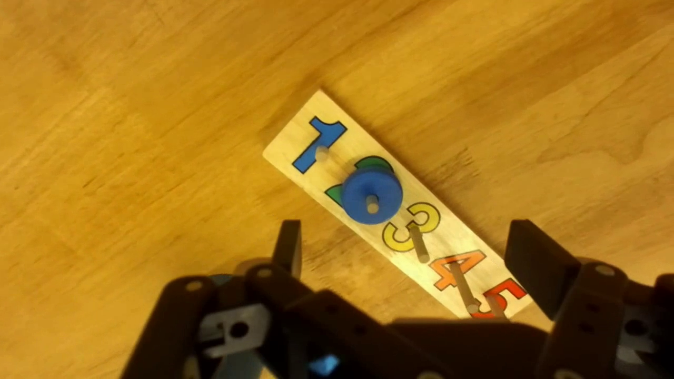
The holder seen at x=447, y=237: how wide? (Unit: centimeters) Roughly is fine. Approximately 5cm.
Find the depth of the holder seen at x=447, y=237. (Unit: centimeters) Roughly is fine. About 26cm from the camera.
